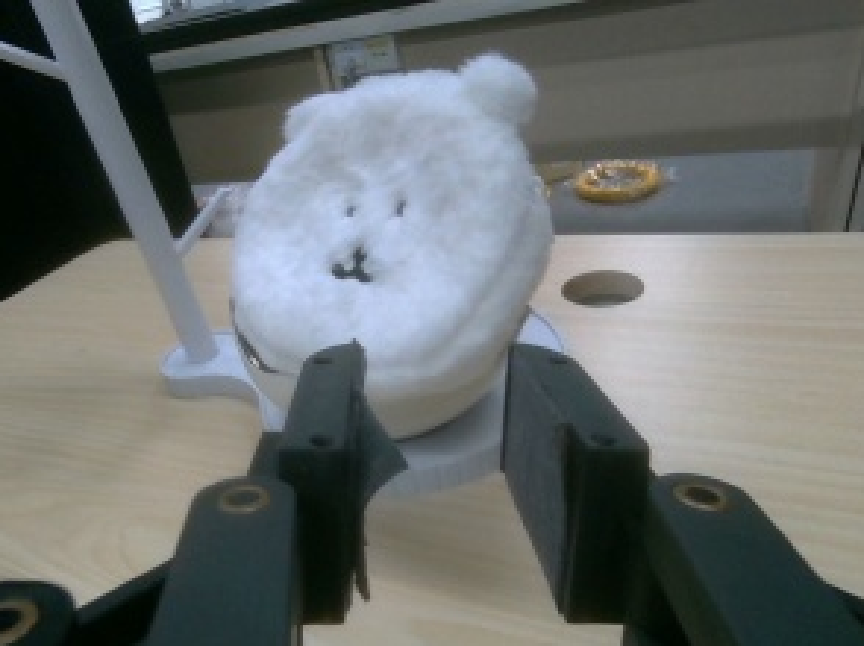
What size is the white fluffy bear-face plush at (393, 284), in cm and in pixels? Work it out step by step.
Real size: about 14.7 cm
Endpoints: (368, 80), (412, 432)
Apparent size = sqrt((412 - 368)^2 + (432 - 80)^2) = 355 px
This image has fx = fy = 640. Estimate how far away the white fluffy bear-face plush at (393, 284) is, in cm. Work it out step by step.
Distance = focal length * real size / apparent size = 640 * 14.7 / 355 = 26.5 cm
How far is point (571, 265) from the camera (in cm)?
44.3
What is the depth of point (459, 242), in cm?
21.6
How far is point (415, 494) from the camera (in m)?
0.29
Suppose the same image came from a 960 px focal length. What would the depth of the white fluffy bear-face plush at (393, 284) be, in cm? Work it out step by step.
Distance = focal length * real size / apparent size = 960 * 14.7 / 355 = 39.8 cm
